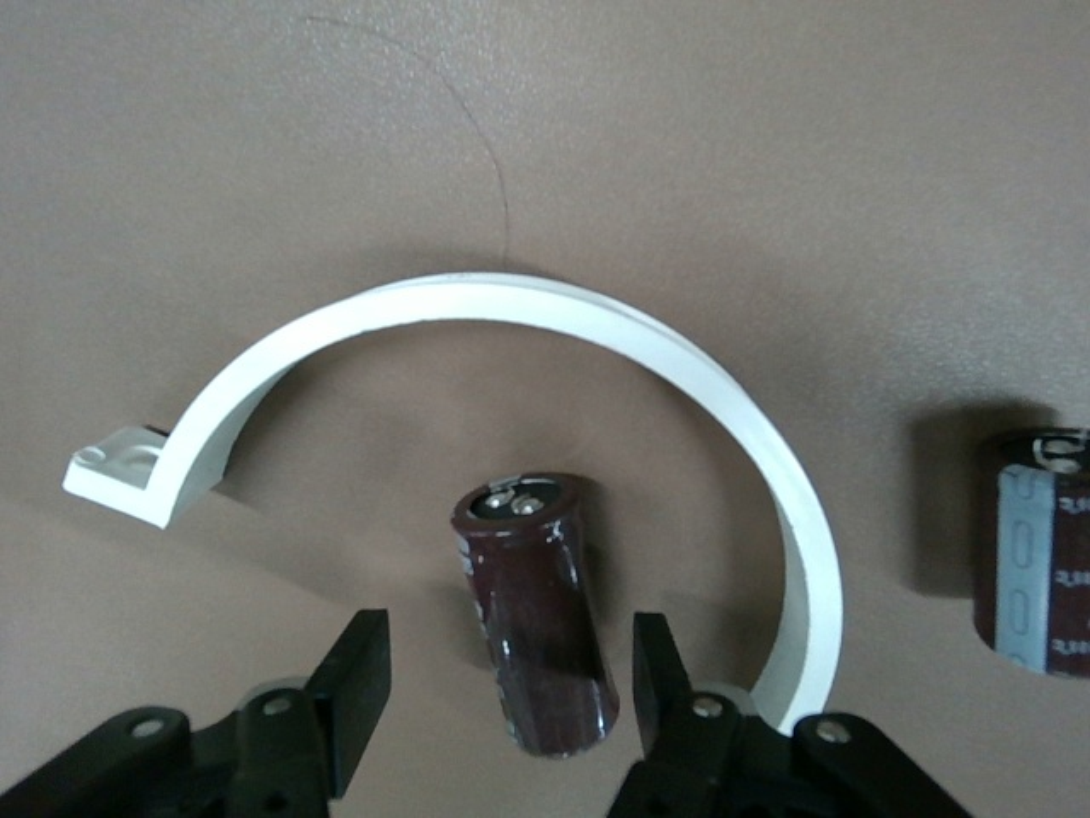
camera range to the dark brown electrolytic capacitor at (537, 616) = 14.5 centimetres
the dark brown electrolytic capacitor at (537, 616) len = 6.7 centimetres
the dark brown electrolytic capacitor at (537, 616)_width = 2.6 centimetres
